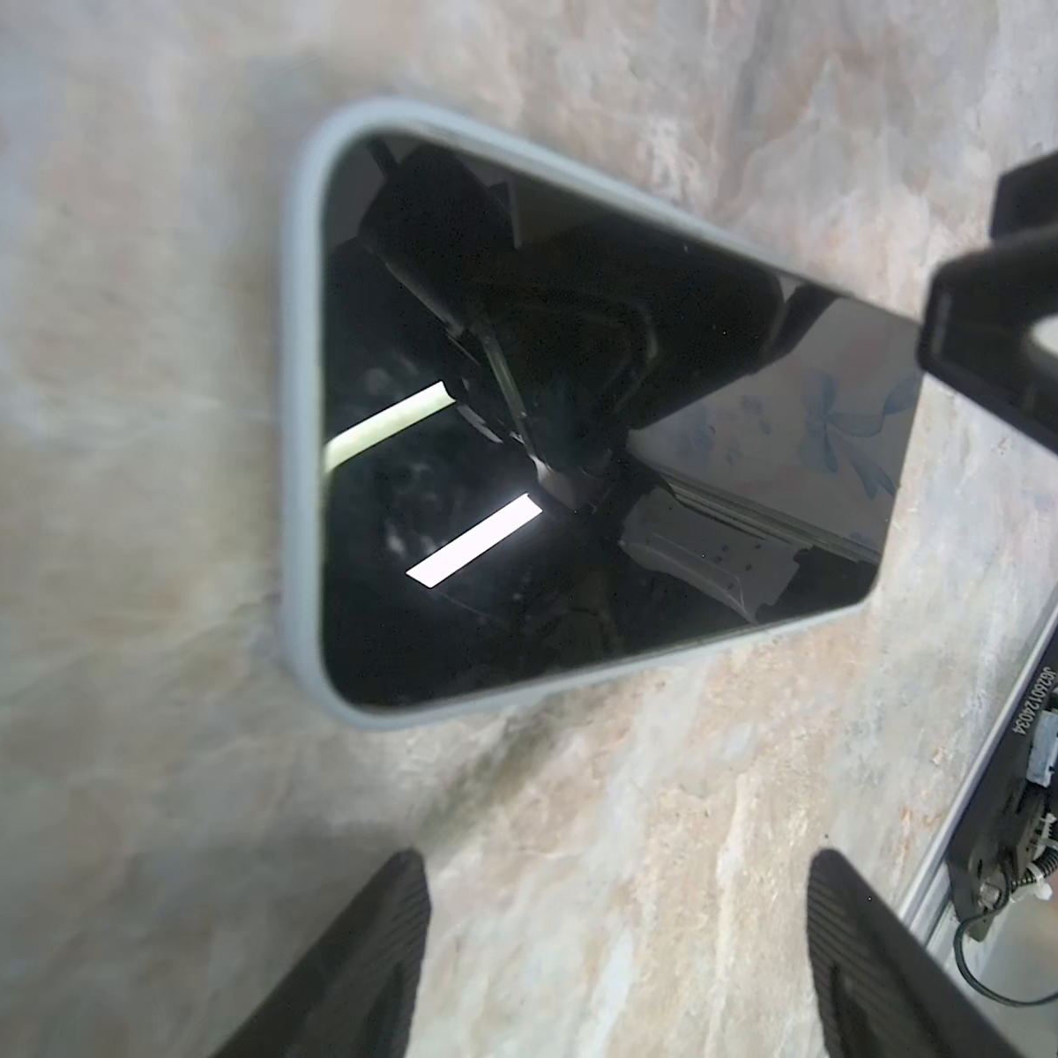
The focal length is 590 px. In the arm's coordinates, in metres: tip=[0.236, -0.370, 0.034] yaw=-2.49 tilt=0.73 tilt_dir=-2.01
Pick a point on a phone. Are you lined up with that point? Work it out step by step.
Phone: at (590, 439)
Spot straight below the gripper: (531, 812)
Error right in the picture ≈ 0.007 m
Error up in the picture ≈ 0.065 m
Picture right, in the arm's axes = (cos(yaw), sin(yaw)) = (cos(-2.49), sin(-2.49)) = (-0.795, -0.606)
Picture up, in the arm's axes = (-sin(yaw), cos(yaw)) = (0.606, -0.795)
Move = error right × picture right + error up × picture up = 0.007 × (-0.795, -0.606) + 0.065 × (0.606, -0.795) = (0.034, -0.056) m
Goal = tip + move = (0.236, -0.370) + (0.034, -0.056) = (0.270, -0.426) m
Length of the move = √(0.034² + (-0.056)²) = 0.066 m
Lined up (within 0.02 m)? 0.066 ≥ 0.02, so no
